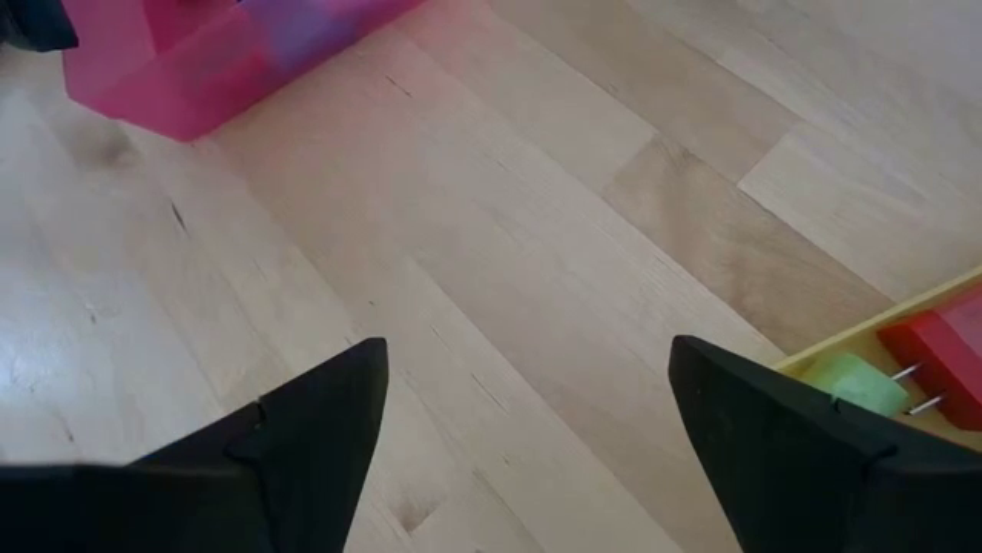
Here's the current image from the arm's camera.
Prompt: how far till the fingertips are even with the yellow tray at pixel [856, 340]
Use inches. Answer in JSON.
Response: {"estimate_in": 3.7}

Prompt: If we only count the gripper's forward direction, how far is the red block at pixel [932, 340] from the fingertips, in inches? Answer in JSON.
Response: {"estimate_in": 2.7}

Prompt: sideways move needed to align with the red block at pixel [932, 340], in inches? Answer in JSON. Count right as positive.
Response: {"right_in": 6.0}

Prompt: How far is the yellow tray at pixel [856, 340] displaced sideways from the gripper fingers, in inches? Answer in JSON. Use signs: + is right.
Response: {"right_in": 5.8}

